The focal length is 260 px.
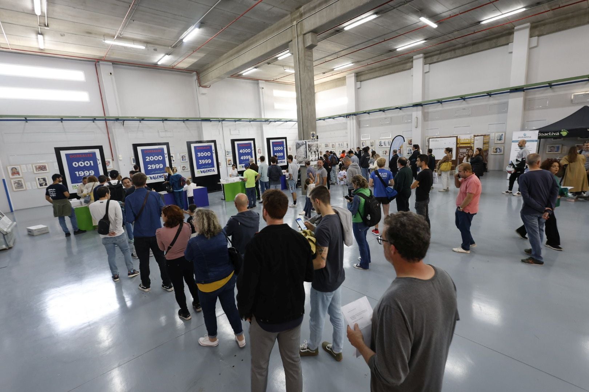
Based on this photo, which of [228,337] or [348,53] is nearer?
[228,337]

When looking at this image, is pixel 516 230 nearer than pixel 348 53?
Yes

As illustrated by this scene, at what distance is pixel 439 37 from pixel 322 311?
1300 centimetres

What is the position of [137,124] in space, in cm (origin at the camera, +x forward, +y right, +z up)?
(1182, -711, 325)

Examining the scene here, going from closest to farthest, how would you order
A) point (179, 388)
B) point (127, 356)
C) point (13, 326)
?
1. point (179, 388)
2. point (127, 356)
3. point (13, 326)

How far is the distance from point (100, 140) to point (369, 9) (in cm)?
1126

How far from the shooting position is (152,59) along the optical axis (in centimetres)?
1118

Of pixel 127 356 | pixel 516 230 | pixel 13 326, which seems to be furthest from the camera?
pixel 516 230

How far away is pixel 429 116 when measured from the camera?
13.7m

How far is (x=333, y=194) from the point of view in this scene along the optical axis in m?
10.1

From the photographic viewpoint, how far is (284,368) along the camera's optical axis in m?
1.83

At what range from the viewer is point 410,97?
46.3 feet

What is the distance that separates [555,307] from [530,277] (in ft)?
2.37

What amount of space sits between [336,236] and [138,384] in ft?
7.40

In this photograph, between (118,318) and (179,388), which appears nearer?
(179,388)

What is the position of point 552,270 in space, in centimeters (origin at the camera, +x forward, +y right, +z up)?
(376, 372, -108)

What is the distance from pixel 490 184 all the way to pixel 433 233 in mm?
6027

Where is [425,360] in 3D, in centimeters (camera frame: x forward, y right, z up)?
(110, 55, -70)

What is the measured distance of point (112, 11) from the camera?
729 cm

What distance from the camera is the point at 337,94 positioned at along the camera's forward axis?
17.2 metres

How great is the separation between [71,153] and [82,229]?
5033 mm

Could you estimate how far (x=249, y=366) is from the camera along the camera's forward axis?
2.49 meters

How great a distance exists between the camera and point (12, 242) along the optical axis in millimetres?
6410
